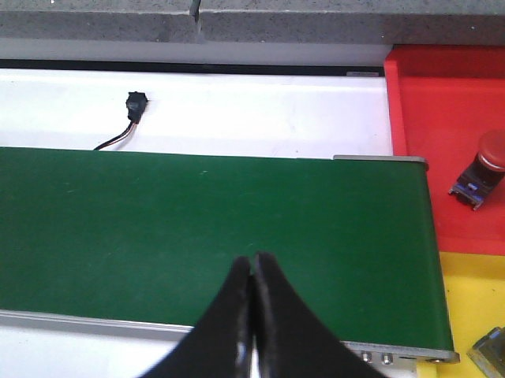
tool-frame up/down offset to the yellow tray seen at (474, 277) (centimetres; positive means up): -12
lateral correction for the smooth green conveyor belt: left
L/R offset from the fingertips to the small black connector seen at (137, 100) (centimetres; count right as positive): -14
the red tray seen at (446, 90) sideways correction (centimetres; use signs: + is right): 22
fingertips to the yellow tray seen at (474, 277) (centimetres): 29
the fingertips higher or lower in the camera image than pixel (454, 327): higher
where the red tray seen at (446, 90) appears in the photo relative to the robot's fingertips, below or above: above
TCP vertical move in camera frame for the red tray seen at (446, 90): up
